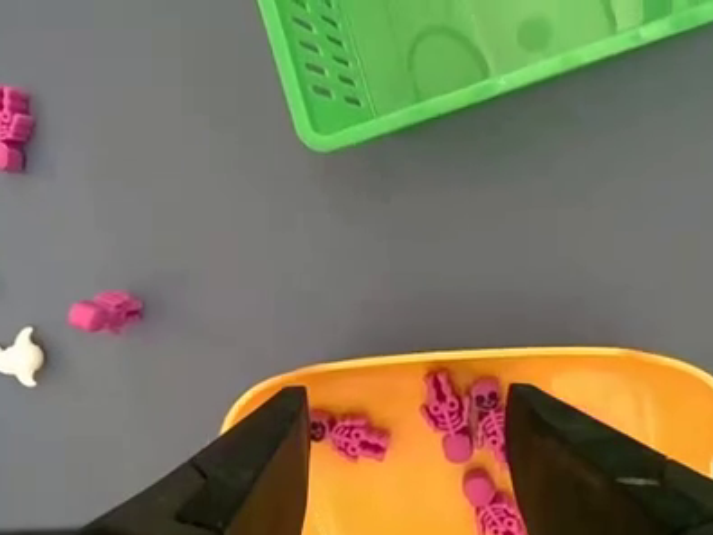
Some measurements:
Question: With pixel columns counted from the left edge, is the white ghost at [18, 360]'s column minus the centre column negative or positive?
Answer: negative

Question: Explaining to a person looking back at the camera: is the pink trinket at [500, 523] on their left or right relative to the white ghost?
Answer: left

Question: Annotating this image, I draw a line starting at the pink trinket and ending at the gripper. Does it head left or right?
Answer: left

